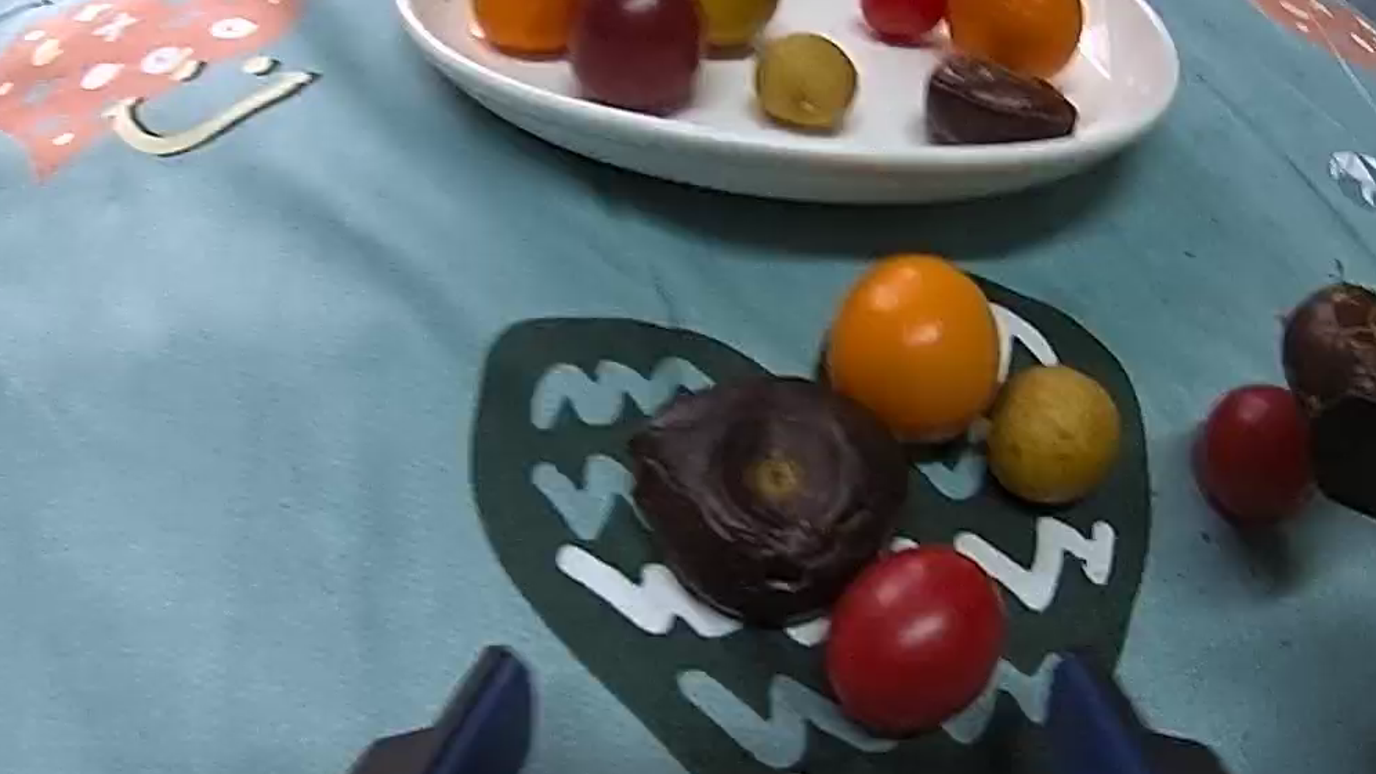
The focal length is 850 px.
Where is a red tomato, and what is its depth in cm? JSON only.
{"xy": [913, 642], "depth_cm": 12.4}
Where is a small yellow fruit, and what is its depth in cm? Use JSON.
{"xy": [1054, 434], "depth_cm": 15.4}
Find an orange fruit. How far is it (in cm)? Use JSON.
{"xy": [913, 344], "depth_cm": 15.3}
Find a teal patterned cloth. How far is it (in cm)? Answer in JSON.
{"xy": [98, 413], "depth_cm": 14.5}
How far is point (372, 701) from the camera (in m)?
0.12
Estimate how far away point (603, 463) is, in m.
0.16
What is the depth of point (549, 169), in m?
0.20
